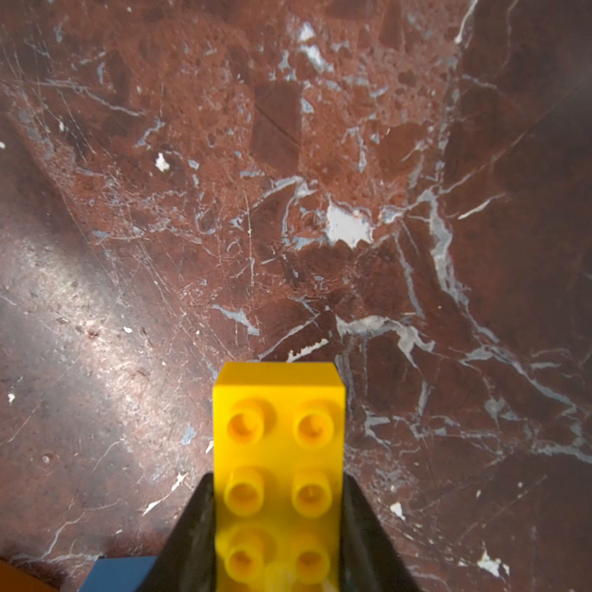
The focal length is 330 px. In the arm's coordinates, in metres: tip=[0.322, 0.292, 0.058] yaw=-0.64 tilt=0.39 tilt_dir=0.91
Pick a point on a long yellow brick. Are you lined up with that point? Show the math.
Long yellow brick: pixel (277, 425)
Going straight down, the gripper lands at: (277, 488)
Offset right in the picture ~ 0.000 m
Offset up in the picture ~ 0.022 m
Picture right, in the arm's axes = (cos(yaw), sin(yaw)) = (cos(-0.64), sin(-0.64)) = (0.802, -0.597)
Picture up, in the arm's axes = (-sin(yaw), cos(yaw)) = (0.597, 0.802)
Move = offset right * picture right + offset up * picture up = 0.000 * (0.802, -0.597) + 0.022 * (0.597, 0.802) = (0.013, 0.018) m
Target = tip + move = (0.322, 0.292) + (0.013, 0.018) = (0.335, 0.310) m
Distance to move = sqrt(0.013**2 + 0.018**2) = 0.022 m
Lined up (within 0.02 m)? 0.022 >= 0.02, so no
